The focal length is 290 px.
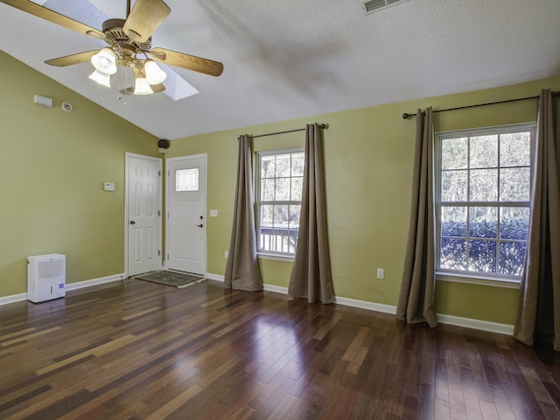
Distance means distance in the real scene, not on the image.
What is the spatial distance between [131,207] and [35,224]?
1.39m

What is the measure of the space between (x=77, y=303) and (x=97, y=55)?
9.98ft

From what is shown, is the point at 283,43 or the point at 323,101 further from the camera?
the point at 323,101

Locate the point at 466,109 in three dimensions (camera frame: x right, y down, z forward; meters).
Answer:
(1.98, -1.07, 3.16)

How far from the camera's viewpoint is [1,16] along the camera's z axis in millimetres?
2830

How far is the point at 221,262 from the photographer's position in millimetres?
4781

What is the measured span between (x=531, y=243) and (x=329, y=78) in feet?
8.36

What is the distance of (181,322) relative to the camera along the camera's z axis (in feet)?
10.0

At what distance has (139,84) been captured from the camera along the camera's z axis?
7.97 ft

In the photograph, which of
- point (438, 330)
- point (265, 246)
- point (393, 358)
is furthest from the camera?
point (265, 246)

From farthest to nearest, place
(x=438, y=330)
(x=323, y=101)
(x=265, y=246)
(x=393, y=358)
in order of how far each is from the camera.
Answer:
(x=265, y=246) → (x=323, y=101) → (x=438, y=330) → (x=393, y=358)

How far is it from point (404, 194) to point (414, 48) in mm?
1494

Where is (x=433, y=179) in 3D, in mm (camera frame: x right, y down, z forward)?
(1636, -327, 3154)

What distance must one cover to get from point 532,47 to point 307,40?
75.8 inches

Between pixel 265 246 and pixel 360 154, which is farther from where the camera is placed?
pixel 265 246

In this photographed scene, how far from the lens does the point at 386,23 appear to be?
2473 mm

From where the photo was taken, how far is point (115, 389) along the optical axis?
190 cm

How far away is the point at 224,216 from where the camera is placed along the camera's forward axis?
4741mm

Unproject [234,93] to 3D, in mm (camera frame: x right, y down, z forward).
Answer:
(-602, -1519, 3721)

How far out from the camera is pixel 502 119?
119 inches

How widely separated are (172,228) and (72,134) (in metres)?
2.20

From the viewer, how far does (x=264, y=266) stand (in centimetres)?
438

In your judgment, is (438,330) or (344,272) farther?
(344,272)
